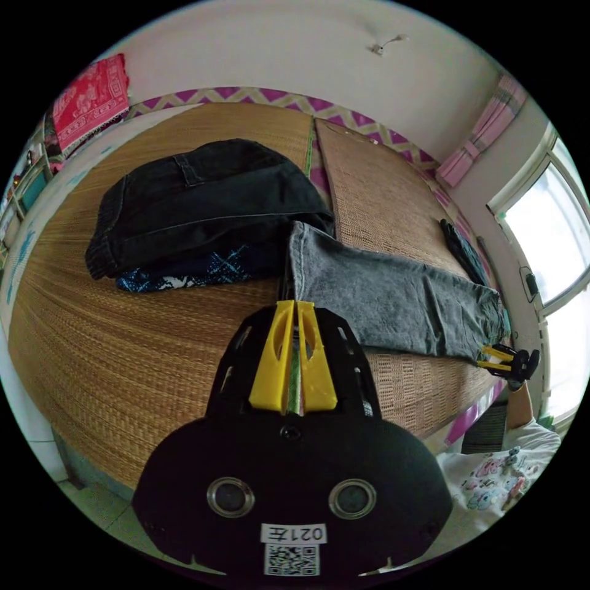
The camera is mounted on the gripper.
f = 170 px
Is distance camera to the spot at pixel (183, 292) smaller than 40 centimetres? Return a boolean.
True
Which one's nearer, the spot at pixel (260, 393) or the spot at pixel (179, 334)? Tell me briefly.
The spot at pixel (260, 393) is closer to the camera.
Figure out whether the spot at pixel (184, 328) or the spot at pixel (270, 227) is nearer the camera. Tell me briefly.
The spot at pixel (184, 328) is nearer.
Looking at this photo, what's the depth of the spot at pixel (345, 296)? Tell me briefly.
Around 31.6 centimetres.
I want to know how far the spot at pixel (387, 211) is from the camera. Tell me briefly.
I'd estimate 52.8 centimetres.
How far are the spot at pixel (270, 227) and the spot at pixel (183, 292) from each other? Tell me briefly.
Somewhere around 17.0 centimetres.
